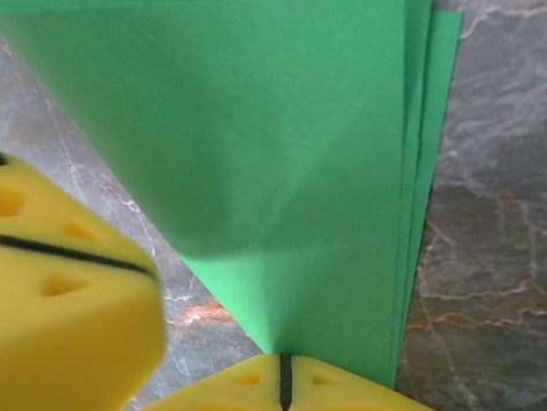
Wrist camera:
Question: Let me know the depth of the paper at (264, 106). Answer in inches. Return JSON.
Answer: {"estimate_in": 2.7}

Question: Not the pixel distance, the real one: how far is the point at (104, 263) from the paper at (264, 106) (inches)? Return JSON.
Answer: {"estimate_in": 1.3}

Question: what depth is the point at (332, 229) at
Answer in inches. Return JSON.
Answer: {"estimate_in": 2.8}

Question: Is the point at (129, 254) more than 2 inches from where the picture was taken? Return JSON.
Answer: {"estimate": true}

